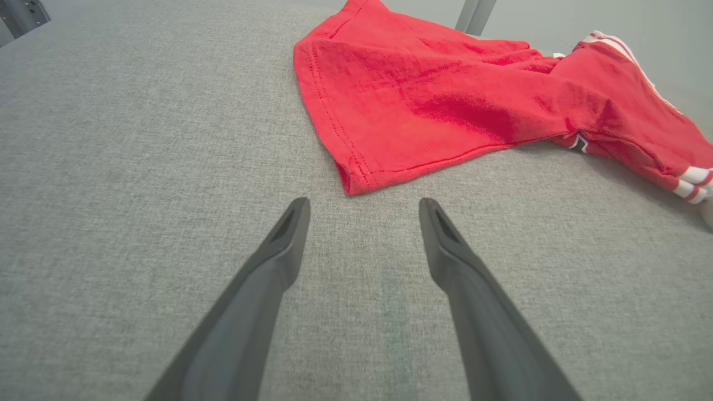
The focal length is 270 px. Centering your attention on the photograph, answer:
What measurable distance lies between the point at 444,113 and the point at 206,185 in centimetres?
16.1

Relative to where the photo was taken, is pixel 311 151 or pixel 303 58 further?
pixel 303 58

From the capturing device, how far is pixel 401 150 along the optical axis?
0.171m

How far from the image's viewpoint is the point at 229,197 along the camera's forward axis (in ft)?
0.459

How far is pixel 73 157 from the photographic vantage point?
14.0 cm

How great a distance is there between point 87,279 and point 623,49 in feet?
1.498

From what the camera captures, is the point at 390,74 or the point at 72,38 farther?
the point at 72,38

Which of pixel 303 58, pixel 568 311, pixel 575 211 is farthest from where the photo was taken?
pixel 303 58

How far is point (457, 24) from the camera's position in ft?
2.076

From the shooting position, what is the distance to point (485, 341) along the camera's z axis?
5.8 centimetres

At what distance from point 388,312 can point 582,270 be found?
11.5 cm

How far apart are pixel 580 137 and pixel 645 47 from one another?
2.739ft

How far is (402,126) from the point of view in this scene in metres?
0.185

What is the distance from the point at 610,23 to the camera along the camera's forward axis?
0.626m

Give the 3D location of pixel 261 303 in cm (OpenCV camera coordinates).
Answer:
(-2.5, 2.9, 7.0)

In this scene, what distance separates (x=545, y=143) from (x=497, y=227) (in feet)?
0.321

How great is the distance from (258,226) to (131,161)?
0.083 m

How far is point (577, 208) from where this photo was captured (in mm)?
171

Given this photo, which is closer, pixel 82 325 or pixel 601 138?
pixel 82 325

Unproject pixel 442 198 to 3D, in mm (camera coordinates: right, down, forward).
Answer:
(51, 3, 160)

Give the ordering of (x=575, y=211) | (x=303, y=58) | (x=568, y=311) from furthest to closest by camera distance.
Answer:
(x=303, y=58) > (x=575, y=211) > (x=568, y=311)

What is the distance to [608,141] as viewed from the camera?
0.613ft

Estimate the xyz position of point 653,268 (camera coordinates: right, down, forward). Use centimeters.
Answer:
(18.1, 4.6, 15.5)
